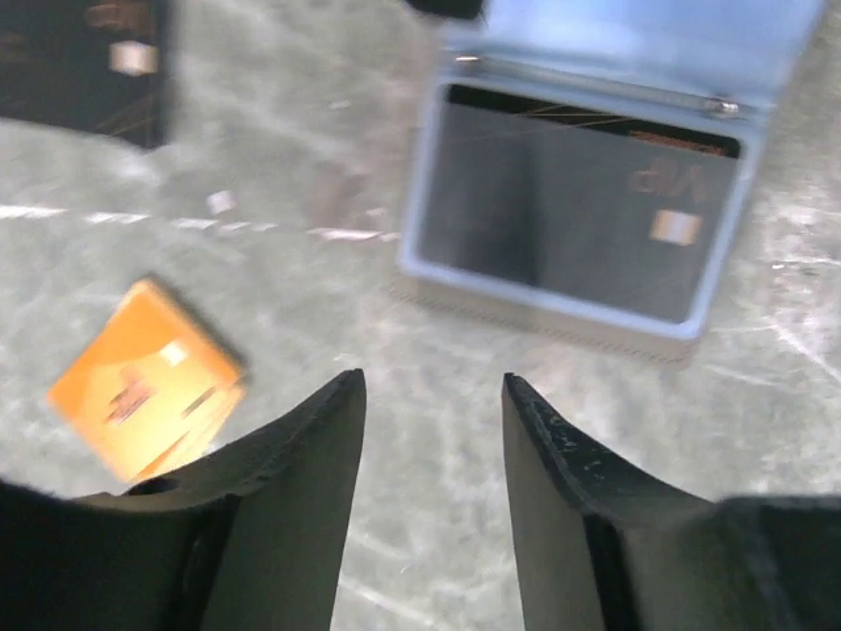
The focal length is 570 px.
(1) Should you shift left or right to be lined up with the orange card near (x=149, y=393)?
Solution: left
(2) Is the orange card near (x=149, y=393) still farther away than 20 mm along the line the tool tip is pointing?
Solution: yes
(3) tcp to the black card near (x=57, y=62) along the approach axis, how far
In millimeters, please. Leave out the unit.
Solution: 114
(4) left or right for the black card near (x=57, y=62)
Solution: left
